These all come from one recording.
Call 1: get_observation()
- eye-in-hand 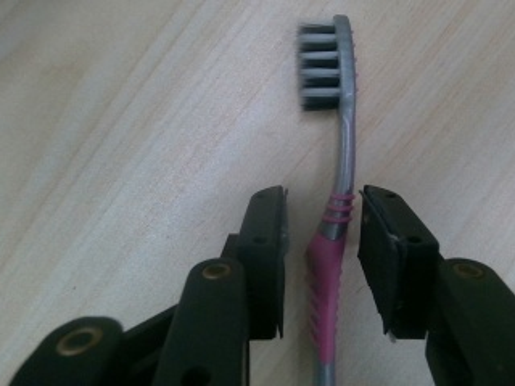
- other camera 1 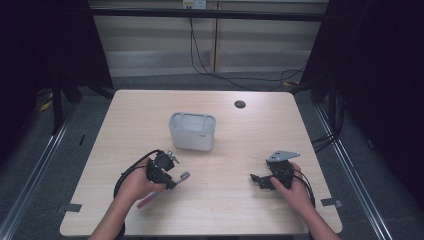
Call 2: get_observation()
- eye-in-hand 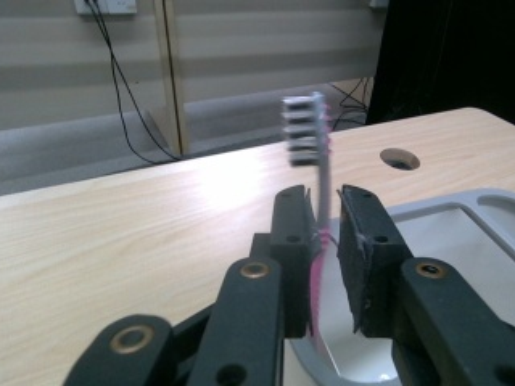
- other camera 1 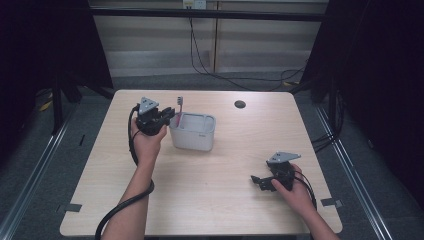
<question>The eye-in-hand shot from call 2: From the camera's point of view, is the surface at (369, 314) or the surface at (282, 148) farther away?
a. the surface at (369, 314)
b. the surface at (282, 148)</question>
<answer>b</answer>
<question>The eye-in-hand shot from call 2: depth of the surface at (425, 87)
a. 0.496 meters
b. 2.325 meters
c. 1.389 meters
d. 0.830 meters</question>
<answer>c</answer>
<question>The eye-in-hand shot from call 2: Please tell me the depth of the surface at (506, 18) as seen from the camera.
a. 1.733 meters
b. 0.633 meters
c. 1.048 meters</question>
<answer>c</answer>
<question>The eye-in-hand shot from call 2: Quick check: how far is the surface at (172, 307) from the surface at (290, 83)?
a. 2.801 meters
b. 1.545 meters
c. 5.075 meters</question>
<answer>b</answer>
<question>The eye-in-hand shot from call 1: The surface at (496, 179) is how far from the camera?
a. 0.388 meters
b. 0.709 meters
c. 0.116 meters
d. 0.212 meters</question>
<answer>c</answer>
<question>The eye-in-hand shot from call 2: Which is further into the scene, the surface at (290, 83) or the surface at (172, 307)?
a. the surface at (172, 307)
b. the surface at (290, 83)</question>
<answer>b</answer>
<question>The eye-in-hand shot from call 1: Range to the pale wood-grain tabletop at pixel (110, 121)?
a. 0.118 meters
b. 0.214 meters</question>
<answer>a</answer>
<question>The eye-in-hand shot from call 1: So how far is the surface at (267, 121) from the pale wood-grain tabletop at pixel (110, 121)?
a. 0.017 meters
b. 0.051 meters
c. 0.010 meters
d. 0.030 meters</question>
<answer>b</answer>
